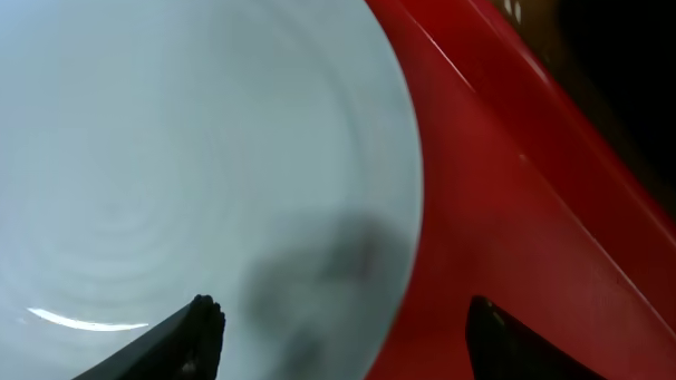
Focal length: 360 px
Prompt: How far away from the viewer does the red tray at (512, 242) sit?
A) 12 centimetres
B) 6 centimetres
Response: A)

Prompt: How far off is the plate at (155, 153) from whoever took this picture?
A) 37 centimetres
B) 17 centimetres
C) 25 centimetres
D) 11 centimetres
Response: D)

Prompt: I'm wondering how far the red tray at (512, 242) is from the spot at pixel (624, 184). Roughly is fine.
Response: 4 centimetres

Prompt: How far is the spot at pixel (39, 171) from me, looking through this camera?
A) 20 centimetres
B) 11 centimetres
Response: B)

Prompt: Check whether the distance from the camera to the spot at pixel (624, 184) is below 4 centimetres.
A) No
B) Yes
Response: A)

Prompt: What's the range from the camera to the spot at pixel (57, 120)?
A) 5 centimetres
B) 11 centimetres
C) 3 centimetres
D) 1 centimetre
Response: B)

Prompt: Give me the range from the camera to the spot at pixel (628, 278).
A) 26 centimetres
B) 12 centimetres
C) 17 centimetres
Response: B)

